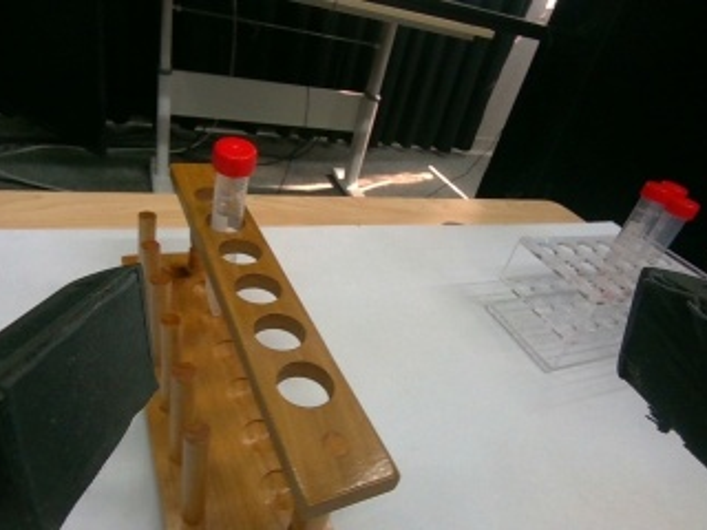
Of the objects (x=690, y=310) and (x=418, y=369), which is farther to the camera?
(x=418, y=369)

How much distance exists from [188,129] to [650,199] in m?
2.03

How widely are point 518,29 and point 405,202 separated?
93.0 centimetres

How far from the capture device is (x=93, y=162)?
1.71 metres

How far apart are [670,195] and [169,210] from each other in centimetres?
43.4

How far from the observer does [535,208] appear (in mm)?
702

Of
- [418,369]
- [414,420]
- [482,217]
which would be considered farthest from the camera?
[482,217]

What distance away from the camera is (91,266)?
337mm

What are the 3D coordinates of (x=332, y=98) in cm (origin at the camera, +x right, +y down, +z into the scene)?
(-7.9, -61.8, 177.8)

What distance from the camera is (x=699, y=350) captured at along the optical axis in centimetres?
7.4

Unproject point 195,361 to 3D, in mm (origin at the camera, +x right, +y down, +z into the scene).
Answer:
(-90, 55, 270)

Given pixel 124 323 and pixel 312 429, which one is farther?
pixel 312 429

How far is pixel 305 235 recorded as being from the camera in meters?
0.44

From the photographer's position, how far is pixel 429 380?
1.071 feet

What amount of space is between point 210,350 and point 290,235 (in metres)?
0.18

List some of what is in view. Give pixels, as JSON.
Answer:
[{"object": "clear plastic rack", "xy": [566, 299]}, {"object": "wooden rack", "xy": [279, 341]}]

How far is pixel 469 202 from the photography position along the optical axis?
2.169 ft

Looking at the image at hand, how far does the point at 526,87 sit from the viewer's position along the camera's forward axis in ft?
4.85
